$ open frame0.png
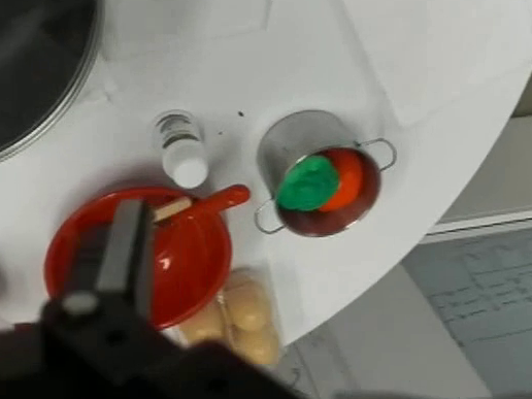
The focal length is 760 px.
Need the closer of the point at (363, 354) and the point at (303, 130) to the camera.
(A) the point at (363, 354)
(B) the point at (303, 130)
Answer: B
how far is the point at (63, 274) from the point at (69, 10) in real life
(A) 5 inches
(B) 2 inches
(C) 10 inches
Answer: C
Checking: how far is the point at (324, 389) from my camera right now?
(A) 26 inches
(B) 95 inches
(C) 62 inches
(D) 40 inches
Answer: D
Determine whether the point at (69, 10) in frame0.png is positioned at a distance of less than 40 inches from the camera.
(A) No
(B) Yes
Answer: B
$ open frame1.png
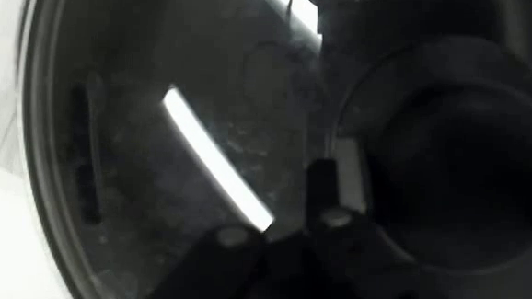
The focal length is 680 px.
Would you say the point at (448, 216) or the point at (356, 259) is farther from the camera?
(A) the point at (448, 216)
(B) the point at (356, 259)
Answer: A
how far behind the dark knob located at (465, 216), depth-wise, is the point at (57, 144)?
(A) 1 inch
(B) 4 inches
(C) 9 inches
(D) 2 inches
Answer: D
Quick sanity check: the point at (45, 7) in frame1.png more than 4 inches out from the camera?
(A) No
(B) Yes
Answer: B
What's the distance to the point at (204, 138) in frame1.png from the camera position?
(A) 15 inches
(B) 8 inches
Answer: B
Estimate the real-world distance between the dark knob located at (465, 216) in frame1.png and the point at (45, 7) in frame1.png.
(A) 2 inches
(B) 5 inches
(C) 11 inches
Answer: B
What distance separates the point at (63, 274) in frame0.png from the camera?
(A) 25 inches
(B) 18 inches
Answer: A
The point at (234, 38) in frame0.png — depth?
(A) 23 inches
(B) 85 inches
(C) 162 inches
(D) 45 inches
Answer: A
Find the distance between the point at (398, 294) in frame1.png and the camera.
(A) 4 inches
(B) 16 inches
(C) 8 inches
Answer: A
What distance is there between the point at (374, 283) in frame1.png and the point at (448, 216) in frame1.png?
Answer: 2 inches.
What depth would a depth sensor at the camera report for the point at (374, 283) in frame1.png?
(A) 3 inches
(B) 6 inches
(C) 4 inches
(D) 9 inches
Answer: C
